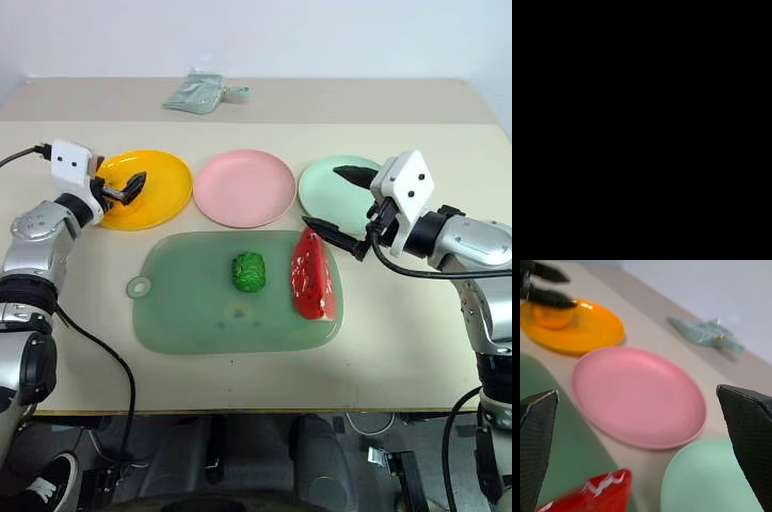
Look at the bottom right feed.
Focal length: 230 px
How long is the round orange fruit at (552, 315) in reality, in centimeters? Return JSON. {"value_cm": 6.9}
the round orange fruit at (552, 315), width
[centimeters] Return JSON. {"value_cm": 3.7}
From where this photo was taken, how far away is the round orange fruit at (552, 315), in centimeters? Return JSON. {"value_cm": 39.5}
